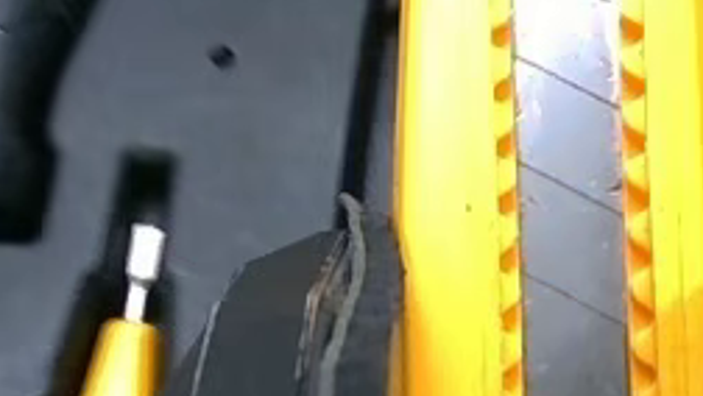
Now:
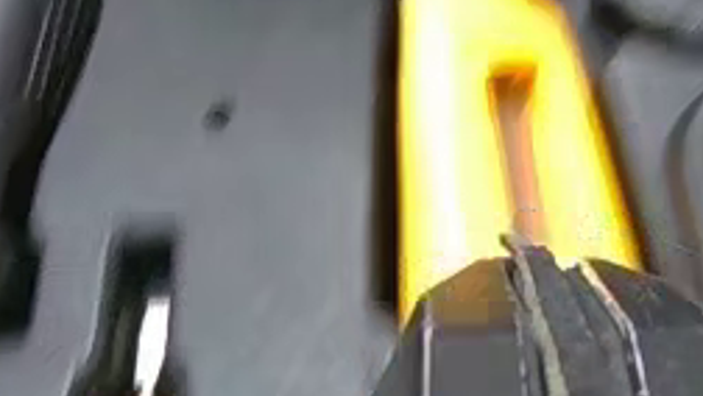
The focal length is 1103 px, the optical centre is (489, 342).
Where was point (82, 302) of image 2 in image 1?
[90, 211]
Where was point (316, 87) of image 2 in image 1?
[310, 40]
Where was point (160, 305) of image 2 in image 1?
[154, 219]
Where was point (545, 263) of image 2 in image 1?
moved
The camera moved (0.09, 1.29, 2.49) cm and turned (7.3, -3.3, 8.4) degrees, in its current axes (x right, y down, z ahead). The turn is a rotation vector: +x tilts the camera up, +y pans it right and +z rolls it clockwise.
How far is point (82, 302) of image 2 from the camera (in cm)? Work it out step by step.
In image 1: (90, 211)
Lens distortion: small
With the camera's turn undone = (90, 211) rotated by (-7.3, 3.3, -8.4) degrees = (157, 406)
Disparity in y = 406 - 302 = 104 px
Pixels from centre = 406 - 342 = 64 px
Depth = (focal length × move down - pixels from centre × move ahead) / disparity = (1103 × 1.29 - 64 × 2.49) / 104 = (1422.87 - 159.36) / 104 = 1263.51 / 104 = 12.1 cm
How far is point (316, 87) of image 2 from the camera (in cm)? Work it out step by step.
In image 1: (310, 40)
Lens distortion: small
With the camera's turn undone = (310, 40) rotated by (-7.3, 3.3, -8.4) degrees = (347, 212)
Disparity in y = 212 - 87 = 125 px
Pixels from centre = 212 - 342 = -130 px
Depth = (focal length × move down - pixels from centre × move ahead) / disparity = (1103 × 1.29 - (-130) × 2.49) / 125 = (1422.87 - (-323.7)) / 125 = 1746.57 / 125 = 14.0 cm
